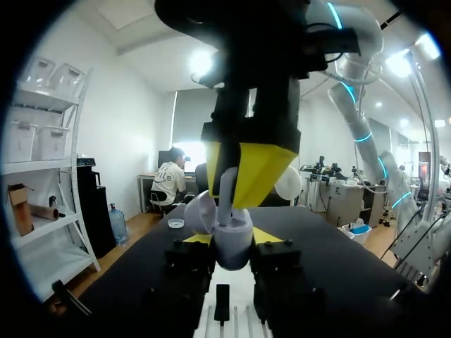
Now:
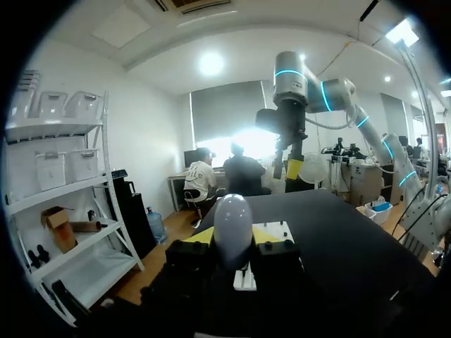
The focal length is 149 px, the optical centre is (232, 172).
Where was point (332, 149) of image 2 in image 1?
[312, 167]
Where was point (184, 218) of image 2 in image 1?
[148, 221]
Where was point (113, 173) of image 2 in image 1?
[80, 160]
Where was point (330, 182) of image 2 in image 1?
[306, 201]
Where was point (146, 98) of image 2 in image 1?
[131, 89]
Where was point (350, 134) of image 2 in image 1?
[332, 155]
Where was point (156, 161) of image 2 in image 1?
[129, 156]
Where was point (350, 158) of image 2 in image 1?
[330, 178]
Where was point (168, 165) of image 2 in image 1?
[140, 163]
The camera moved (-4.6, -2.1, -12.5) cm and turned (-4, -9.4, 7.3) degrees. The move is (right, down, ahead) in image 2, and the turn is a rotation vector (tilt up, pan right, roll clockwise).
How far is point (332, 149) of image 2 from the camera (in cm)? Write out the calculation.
Match in image 1: (312, 167)
Lens distortion: too large to triangulate
Estimated depth ≈ 199.9 cm
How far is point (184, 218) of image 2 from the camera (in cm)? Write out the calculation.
Match in image 1: (148, 221)
Lens distortion: too large to triangulate
Estimated depth ≈ 233.5 cm
